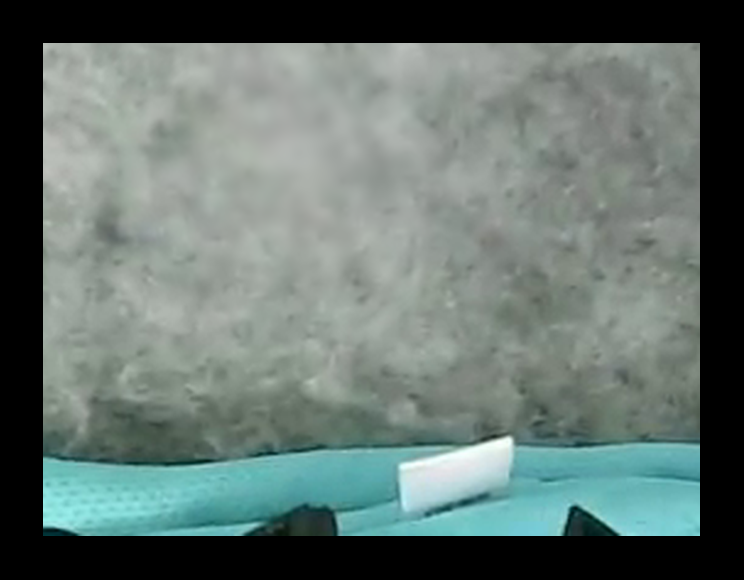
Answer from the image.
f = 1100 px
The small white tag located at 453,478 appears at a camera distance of 6.0 inches.
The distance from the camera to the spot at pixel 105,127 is 5.4 inches.
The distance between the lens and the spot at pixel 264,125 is 5.4 inches.
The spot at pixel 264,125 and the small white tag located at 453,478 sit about 2.1 inches from each other.
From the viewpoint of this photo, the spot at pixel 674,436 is 6.0 inches away.
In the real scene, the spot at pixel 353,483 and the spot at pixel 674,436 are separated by 1.8 inches, point to point.
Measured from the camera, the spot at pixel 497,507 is 5.9 inches away.
